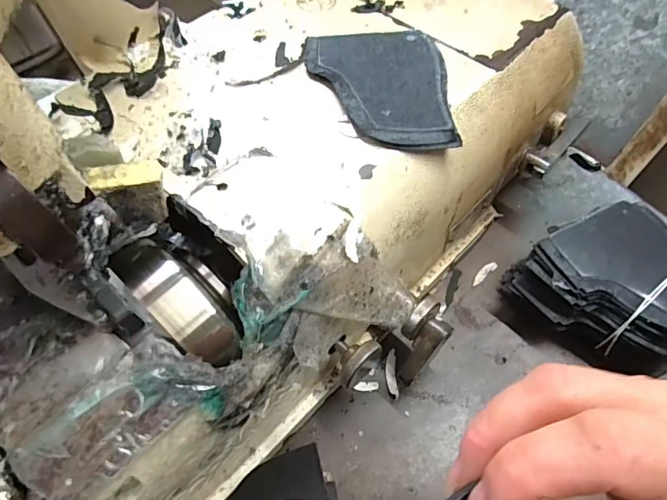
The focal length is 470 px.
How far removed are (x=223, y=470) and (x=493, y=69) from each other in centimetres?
32.3

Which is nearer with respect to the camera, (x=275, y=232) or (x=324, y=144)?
(x=275, y=232)

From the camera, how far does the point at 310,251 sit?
259 mm

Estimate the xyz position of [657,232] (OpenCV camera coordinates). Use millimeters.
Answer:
(244, -13, 332)

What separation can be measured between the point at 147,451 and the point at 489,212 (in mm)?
315

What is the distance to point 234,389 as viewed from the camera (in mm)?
242

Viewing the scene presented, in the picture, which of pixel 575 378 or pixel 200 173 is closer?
pixel 575 378

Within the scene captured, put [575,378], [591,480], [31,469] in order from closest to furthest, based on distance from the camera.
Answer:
[591,480] < [575,378] < [31,469]

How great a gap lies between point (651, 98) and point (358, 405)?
0.387m

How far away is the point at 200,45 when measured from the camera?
0.347 m

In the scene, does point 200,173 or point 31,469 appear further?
point 200,173

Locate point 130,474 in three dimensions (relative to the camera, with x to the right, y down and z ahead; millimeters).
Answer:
(-93, 104, 224)

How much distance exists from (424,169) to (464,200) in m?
0.060

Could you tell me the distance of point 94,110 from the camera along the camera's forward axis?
1.045 ft

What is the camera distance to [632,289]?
312 millimetres

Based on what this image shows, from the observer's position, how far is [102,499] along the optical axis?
219mm

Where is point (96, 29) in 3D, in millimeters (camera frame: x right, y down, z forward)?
(-158, -148, 328)

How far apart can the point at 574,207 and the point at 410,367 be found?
0.231 metres

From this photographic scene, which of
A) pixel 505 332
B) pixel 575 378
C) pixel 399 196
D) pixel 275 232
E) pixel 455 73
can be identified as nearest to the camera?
pixel 575 378

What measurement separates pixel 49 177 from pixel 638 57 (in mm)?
484

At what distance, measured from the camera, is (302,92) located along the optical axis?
12.44 inches

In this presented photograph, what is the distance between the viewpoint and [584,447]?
11.5cm

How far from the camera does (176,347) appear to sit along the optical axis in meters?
0.230
